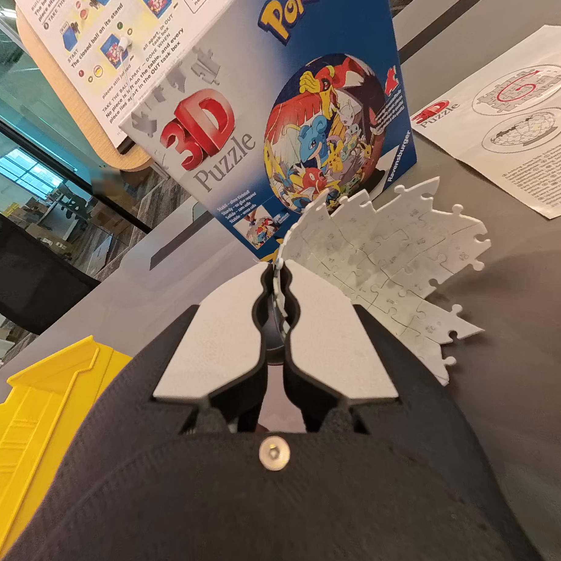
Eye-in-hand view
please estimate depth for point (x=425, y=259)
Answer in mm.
About 174 mm from the camera.
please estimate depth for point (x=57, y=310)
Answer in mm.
About 994 mm from the camera.
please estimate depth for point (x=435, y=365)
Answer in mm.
About 157 mm from the camera.
